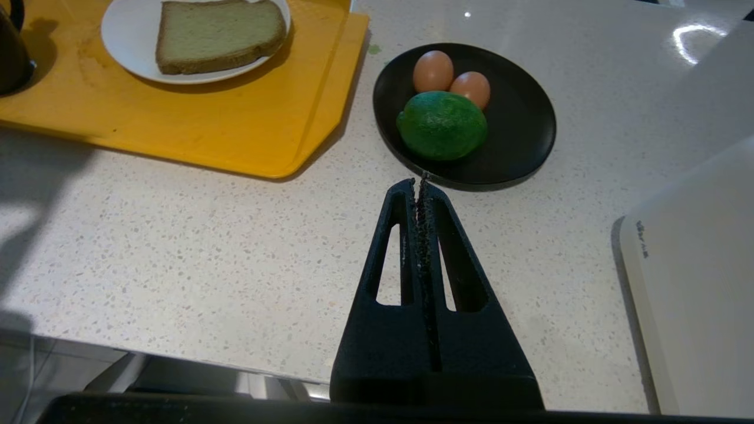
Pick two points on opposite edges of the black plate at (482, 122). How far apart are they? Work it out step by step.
Physical size: about 19.9 cm
Endpoints: (375, 87), (552, 146)
Apparent size = sqrt((552 - 375)^2 + (146 - 87)^2) = 187 px
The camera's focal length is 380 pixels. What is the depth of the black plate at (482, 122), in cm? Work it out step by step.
Depth = focal length * physical size / apparent size = 380 * 19.9 / 187 = 40.4 cm
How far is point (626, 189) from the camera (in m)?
0.405
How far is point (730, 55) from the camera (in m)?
0.530
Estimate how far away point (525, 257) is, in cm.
35.5
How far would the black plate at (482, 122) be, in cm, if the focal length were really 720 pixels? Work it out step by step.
Depth = focal length * physical size / apparent size = 720 * 19.9 / 187 = 76.6 cm
